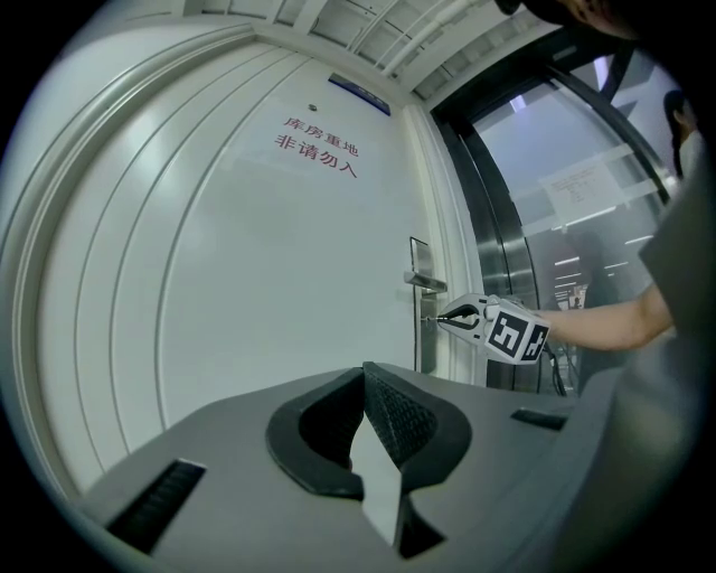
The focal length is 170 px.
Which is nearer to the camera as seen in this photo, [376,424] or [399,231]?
[376,424]

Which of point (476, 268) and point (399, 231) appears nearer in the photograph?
point (399, 231)

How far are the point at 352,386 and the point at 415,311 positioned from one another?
0.29 metres

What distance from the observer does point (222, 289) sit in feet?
0.58

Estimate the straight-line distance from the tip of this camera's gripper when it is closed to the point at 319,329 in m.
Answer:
0.14

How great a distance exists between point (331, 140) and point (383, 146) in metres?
0.19

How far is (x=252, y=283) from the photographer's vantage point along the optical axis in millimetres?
198

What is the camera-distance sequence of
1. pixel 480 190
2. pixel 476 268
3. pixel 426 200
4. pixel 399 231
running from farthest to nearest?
pixel 480 190 > pixel 476 268 > pixel 426 200 > pixel 399 231

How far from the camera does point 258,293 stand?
0.660ft

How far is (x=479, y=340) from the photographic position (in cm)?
24.7

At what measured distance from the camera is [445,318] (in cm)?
31.8

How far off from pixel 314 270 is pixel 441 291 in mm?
256

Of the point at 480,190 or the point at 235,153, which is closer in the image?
the point at 235,153

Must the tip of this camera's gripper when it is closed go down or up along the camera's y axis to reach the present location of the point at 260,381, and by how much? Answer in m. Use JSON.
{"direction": "down", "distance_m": 0.069}

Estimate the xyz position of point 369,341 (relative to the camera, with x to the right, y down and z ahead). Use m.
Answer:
(0.016, 0.097, 0.280)

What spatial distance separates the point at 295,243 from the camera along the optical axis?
9.47 inches

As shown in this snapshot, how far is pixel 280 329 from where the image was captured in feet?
0.68

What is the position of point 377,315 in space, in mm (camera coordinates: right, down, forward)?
(31, 53, 299)

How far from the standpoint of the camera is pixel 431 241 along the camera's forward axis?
442mm

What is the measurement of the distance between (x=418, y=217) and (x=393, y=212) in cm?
10.2

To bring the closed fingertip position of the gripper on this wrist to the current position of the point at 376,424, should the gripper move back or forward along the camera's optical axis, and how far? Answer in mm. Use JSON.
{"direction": "back", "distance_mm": 24}

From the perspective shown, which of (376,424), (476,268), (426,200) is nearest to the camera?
(376,424)

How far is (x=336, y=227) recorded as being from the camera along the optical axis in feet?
0.93

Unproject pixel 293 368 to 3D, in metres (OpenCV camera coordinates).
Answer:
(-0.090, 0.113, 0.207)

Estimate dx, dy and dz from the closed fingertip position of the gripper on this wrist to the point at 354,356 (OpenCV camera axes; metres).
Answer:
(-0.018, 0.061, 0.150)

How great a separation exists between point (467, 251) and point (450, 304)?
241 mm

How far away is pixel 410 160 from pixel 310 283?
0.55 meters
